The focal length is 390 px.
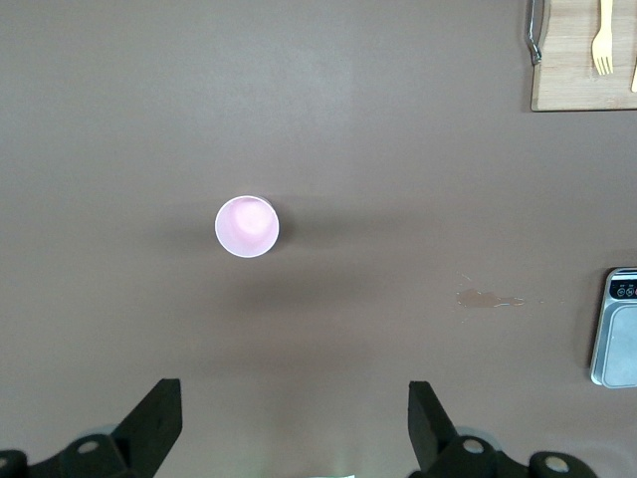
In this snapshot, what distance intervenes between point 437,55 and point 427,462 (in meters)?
0.51

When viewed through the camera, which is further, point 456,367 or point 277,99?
point 456,367

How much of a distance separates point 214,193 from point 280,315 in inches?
7.97

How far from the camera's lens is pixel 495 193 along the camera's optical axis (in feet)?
1.83

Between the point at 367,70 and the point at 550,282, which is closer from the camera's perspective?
the point at 367,70

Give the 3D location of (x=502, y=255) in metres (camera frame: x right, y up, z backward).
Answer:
(0.274, -0.018, -0.583)

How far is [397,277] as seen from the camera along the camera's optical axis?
58.0 centimetres

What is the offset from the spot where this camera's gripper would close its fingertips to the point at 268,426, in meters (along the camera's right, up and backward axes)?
(-0.077, -0.239, -0.467)

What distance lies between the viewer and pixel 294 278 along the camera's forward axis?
569 millimetres

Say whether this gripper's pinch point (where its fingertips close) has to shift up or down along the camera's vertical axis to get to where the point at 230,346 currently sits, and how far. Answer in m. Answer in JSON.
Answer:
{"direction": "down", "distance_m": 0.095}

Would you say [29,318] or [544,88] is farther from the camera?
[29,318]

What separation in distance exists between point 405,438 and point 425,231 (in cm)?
36.3

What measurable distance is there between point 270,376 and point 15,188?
444 mm

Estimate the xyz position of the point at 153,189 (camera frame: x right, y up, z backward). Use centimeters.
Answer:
(-22.8, 7.3, -52.3)

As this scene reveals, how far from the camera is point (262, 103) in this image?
504 millimetres

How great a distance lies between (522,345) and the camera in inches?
24.61

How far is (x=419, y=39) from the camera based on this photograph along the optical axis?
0.50 metres

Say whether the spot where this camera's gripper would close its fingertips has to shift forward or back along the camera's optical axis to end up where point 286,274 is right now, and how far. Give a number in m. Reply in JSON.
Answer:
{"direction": "forward", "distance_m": 0.403}

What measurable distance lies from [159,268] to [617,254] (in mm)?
695

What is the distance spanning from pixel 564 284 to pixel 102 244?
69.6cm

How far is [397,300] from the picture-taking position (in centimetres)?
59.0

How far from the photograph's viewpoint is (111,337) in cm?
57.2

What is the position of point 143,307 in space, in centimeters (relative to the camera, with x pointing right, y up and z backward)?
(-26.1, -9.4, -56.4)

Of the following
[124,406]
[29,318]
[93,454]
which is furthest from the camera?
[124,406]

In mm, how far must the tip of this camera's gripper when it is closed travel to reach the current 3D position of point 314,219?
397

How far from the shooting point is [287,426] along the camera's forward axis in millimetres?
633

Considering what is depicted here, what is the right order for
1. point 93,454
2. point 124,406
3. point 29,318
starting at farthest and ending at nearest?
point 124,406, point 29,318, point 93,454
